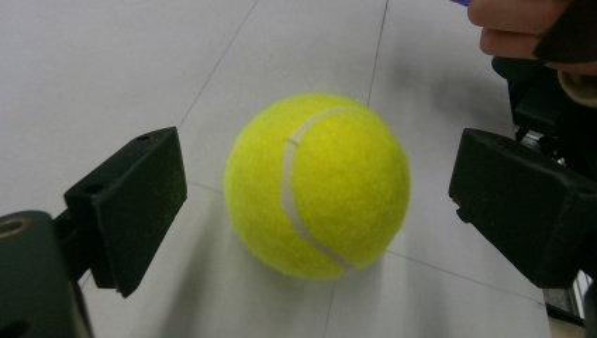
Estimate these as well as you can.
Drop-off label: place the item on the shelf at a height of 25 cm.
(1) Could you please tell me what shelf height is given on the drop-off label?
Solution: The label gives a shelf height of 25 cm.
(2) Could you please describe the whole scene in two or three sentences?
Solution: A bright yellow tennis ball with a pale curved seam sits on a light surface marked with thin dark lines. The dark jaws of an open gripper are on either side of it. Part of a person's hand is visible in the top right corner.
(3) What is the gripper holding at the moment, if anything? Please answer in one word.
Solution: Nothing
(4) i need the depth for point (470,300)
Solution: around 144 mm
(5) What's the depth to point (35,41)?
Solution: around 157 mm
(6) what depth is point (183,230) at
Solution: around 128 mm
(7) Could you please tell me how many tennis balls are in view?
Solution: There is one tennis ball in view.
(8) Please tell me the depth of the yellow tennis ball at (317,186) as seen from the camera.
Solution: around 83 mm
